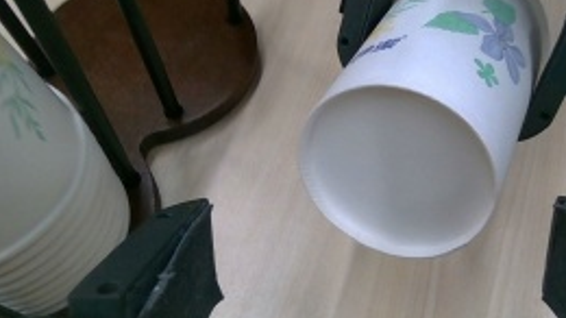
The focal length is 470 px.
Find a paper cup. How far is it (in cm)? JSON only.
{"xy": [414, 125], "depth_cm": 11.1}
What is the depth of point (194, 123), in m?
0.212
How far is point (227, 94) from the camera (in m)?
0.218
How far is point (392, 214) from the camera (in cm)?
13.0
